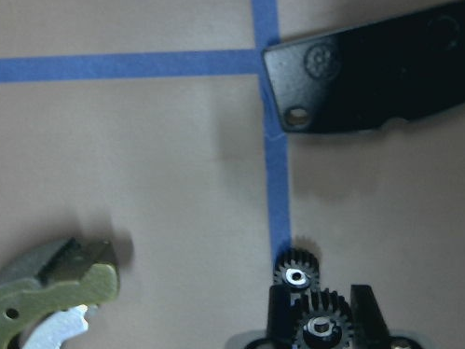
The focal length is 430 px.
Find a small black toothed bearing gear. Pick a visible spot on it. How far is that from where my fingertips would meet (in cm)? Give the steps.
Where the fingertips would meet: at (320, 311), depth ~ 16.0 cm
Small black toothed bearing gear: at (322, 313), depth ~ 13.8 cm
Ahead = object depth - fingertip depth = 13.8 - 16.0 = -2.2 cm
Right of the fingertips ~ -0.1 cm
Down from the fingertips ~ -0.8 cm
Straight-line distance = sqrt(ahead**2 + right**2 + down**2) = sqrt((-2.2)**2 + (-0.1)**2 + (-0.8)**2) = 2.3 cm
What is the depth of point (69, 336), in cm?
20.9
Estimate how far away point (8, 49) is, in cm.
17.5
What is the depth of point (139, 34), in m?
0.172
